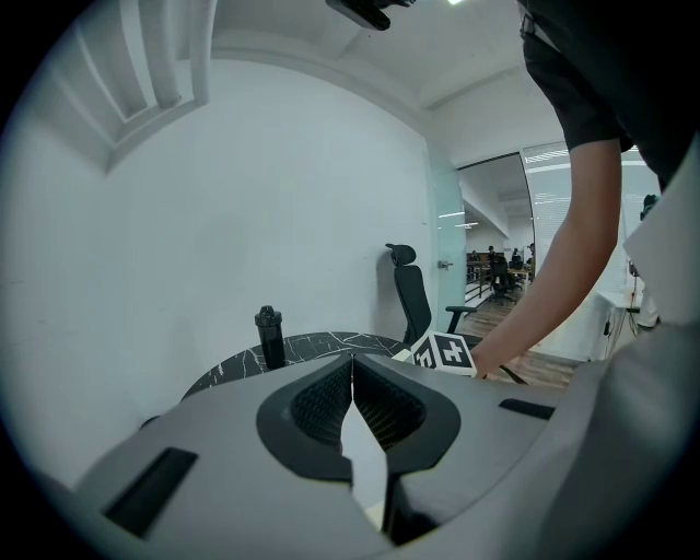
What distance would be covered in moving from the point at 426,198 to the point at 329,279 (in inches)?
51.12

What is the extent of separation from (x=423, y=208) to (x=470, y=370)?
5.266 ft

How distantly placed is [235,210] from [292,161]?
0.415 meters

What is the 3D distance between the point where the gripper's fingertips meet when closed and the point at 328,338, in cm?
62.2

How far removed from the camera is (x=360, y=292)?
1.064 metres

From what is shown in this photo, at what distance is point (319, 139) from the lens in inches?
33.27

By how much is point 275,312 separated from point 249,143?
872 millimetres

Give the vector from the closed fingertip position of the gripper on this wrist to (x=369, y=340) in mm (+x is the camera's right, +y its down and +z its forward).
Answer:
(61, 196, 533)

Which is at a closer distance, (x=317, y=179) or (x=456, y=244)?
(x=317, y=179)

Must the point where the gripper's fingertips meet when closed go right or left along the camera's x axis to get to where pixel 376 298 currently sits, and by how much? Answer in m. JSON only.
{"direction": "right", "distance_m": 0.166}

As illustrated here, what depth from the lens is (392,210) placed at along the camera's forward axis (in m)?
1.208

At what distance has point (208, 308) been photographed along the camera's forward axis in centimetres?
58.9

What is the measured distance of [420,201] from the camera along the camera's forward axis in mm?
1422

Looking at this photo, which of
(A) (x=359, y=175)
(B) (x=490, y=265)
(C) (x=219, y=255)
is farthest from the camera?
(B) (x=490, y=265)

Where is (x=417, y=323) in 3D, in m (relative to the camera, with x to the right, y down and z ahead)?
(0.451, 0.306, 1.080)

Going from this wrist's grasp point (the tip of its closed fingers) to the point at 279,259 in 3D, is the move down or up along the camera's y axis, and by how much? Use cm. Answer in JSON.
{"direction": "up", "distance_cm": 14.9}

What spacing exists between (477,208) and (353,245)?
287.2 cm

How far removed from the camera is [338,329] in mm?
986

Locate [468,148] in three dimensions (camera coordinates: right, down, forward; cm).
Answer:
(156.6, -176.4, 159.2)

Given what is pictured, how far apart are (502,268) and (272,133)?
4204 millimetres

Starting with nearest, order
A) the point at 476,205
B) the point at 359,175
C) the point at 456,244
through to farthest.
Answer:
the point at 359,175
the point at 456,244
the point at 476,205

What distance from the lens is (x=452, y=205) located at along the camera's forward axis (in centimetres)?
179.2

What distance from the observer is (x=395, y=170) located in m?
1.220

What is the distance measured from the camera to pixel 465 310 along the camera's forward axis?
3.356 feet

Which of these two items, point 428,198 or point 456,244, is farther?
point 456,244

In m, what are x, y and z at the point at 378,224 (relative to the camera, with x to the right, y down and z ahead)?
(0.191, -0.388, 1.135)
